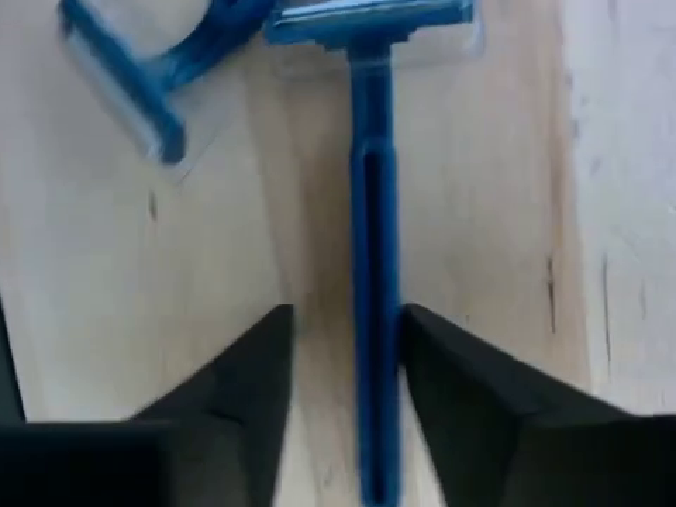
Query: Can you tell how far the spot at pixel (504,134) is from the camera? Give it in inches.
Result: About 3.7 in
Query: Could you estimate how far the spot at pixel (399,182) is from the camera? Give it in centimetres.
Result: About 9.5 cm
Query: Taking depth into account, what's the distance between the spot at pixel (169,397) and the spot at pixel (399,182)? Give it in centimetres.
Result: About 5.9 cm
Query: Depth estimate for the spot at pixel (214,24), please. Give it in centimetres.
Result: About 8.8 cm
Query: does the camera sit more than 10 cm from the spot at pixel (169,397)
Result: No
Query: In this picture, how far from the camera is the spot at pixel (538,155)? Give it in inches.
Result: About 3.7 in
